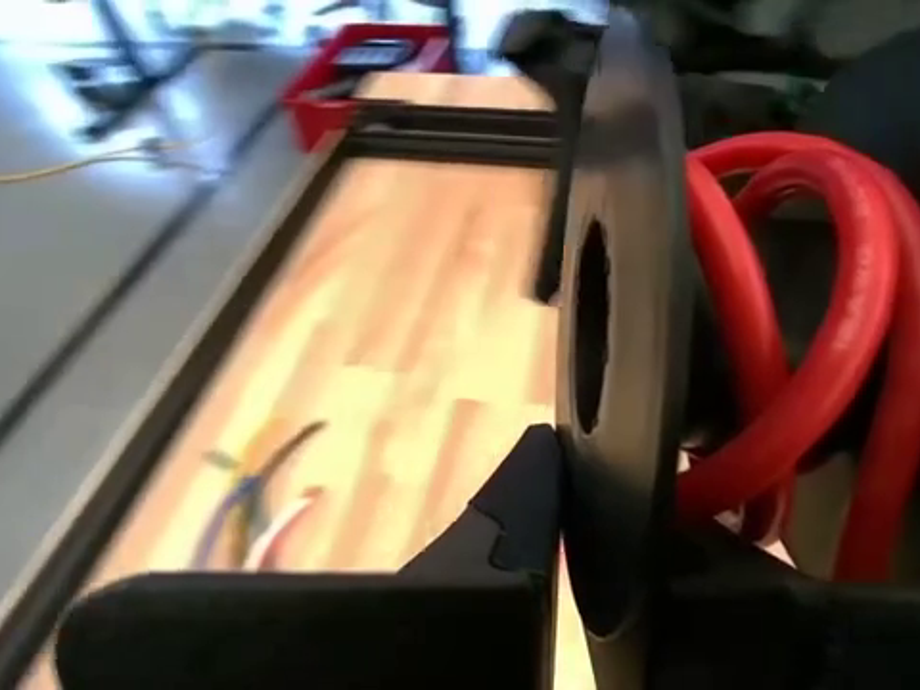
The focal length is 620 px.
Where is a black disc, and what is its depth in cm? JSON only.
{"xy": [625, 309], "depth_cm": 7.0}
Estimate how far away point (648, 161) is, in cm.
6.5
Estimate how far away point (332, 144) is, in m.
0.636
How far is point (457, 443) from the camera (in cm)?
41.5
